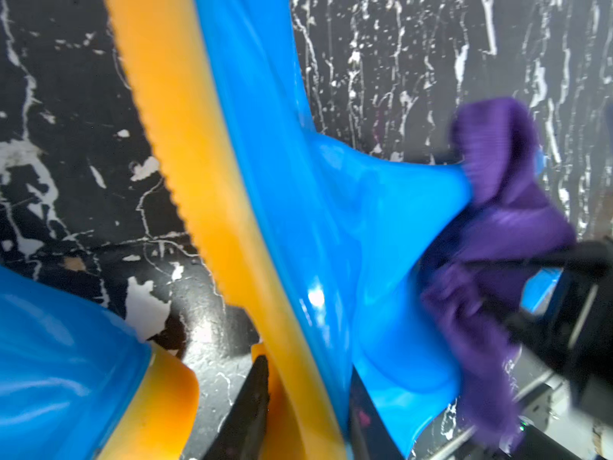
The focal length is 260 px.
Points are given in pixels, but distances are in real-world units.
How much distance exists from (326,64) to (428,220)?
112mm

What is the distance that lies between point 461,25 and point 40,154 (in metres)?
0.284

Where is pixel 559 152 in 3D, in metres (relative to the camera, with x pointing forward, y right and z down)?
(0.299, 0.292, -0.084)

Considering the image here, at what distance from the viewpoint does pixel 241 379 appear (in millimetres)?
167

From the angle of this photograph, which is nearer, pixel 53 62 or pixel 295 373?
pixel 295 373

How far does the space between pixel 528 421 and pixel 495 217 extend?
331 millimetres

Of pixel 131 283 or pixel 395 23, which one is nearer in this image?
pixel 131 283

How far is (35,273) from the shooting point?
114 mm

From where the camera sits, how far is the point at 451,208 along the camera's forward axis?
0.168 m

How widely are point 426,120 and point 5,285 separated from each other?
25.1cm

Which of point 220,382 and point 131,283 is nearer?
point 131,283

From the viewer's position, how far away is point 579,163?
1.067ft

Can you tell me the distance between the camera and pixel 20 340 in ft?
0.285

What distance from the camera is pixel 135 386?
0.324 ft

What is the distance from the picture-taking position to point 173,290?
141 mm

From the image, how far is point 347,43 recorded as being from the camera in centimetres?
16.3

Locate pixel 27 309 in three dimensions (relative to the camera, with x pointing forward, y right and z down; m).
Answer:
(0.091, -0.100, 0.027)
